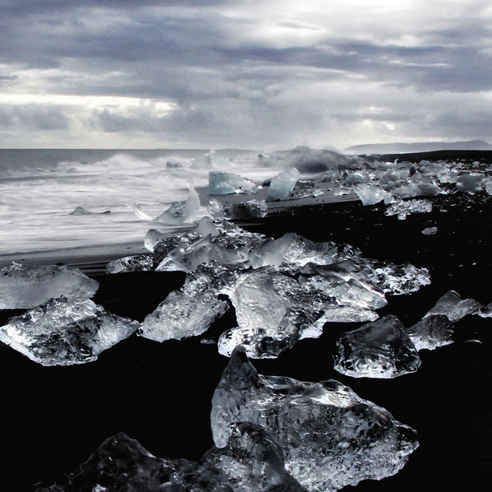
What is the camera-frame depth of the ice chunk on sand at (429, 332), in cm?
263.7
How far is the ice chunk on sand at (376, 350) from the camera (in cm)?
237.1
